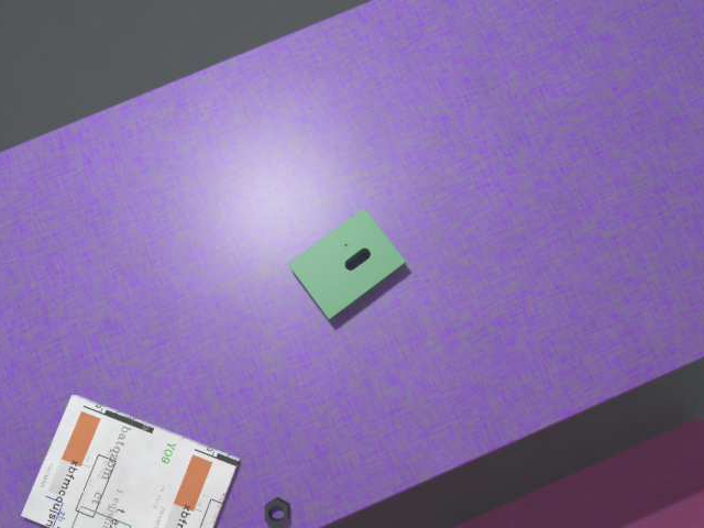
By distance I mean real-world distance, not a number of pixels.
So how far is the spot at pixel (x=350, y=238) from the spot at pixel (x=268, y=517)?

31.4 cm

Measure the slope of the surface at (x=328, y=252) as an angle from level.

0 degrees

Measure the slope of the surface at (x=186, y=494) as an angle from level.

0 degrees

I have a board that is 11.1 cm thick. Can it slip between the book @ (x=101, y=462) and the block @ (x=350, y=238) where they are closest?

yes

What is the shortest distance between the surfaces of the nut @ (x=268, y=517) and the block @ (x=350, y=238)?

19.9 cm

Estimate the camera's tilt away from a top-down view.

9 degrees

